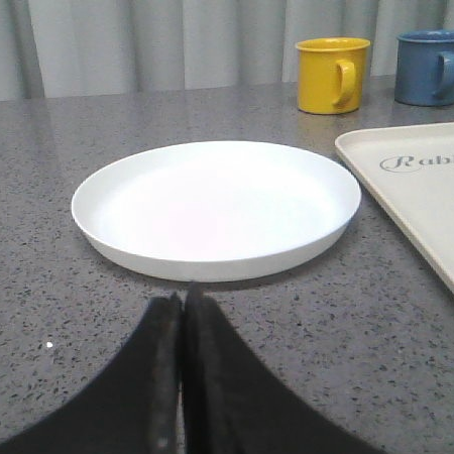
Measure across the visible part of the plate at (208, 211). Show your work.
True size ≈ 17.0 cm
Edges: (72, 211), (355, 211)
Size in the image = 355 - 72 = 283 px
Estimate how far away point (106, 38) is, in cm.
67.0
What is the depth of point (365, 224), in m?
0.313
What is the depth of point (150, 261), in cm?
25.9
